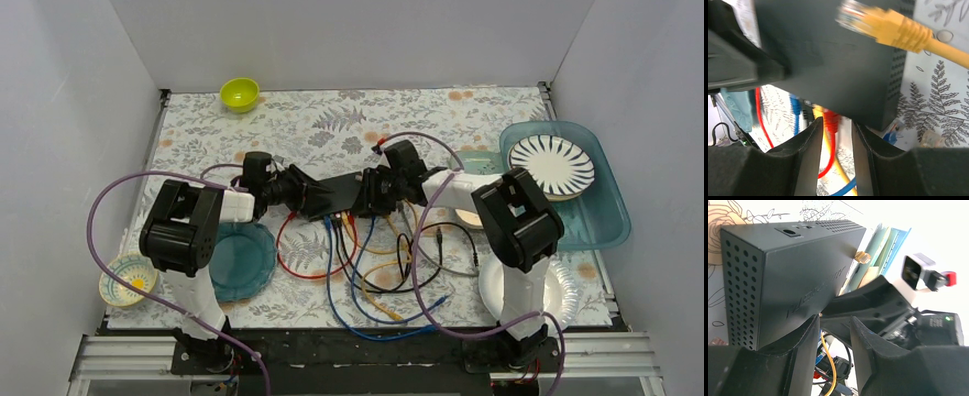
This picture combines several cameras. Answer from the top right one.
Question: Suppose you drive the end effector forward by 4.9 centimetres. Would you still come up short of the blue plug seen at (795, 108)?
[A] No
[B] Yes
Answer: [A] No

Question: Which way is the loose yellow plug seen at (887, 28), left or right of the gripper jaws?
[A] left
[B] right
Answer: [B] right

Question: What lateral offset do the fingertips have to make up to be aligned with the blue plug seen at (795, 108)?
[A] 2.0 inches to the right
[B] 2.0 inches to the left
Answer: [B] 2.0 inches to the left

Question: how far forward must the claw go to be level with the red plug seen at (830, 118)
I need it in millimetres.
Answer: 7 millimetres

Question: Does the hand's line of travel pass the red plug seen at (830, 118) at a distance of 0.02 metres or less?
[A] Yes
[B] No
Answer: [A] Yes

